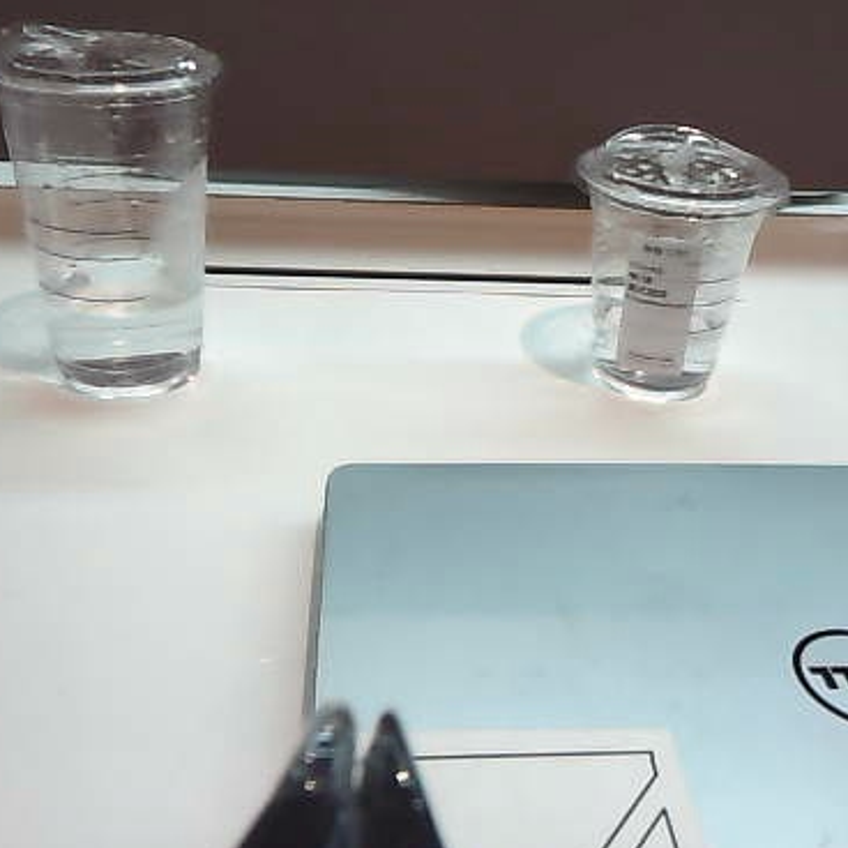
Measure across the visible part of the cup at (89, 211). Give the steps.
True size ≈ 15.9 cm
Opposite edges: (78, 391), (102, 30)
Size in the image = √((102 - 78)² + (391 - 30)²) = 362 px
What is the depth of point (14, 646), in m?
0.334
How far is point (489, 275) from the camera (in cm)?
63.1
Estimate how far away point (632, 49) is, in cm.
68.6
